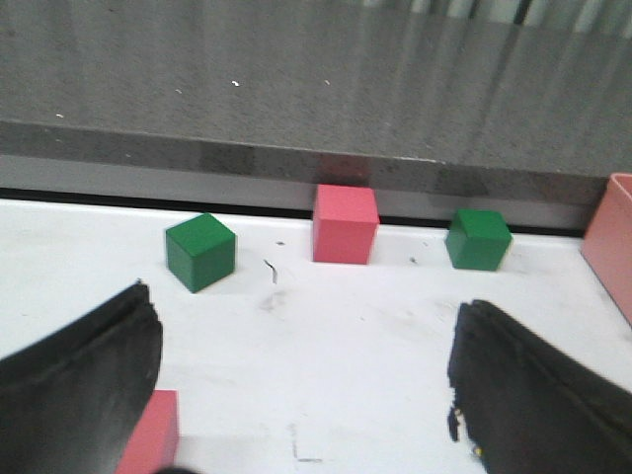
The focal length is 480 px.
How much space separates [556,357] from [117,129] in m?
0.479

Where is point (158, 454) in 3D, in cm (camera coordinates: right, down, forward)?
(-8.9, 13.4, 27.4)

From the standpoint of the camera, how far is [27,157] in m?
0.498

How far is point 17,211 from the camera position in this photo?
0.506 meters

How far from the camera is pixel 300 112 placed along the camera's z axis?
22.23 inches

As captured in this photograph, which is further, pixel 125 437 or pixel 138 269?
pixel 138 269

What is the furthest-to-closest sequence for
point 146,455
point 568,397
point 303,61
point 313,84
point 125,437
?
point 303,61 → point 313,84 → point 146,455 → point 125,437 → point 568,397

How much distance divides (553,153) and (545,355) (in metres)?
0.543

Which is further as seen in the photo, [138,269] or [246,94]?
[246,94]

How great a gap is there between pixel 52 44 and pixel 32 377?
0.682m

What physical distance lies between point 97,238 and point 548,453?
0.485 m

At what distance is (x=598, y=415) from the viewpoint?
6.9 centimetres

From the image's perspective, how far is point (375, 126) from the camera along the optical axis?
1.838 feet

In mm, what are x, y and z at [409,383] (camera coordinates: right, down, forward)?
(76, 139, 402)

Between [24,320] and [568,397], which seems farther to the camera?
[24,320]

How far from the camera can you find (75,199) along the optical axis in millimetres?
535

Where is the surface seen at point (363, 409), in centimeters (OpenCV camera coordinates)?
(3.7, 15.1, 37.8)

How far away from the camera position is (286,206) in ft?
1.800

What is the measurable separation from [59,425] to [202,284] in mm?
383

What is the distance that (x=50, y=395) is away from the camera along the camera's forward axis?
71 mm

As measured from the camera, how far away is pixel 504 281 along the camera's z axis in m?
0.513

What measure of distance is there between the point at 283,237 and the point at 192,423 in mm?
222

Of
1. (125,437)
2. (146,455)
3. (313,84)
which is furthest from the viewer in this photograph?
(313,84)
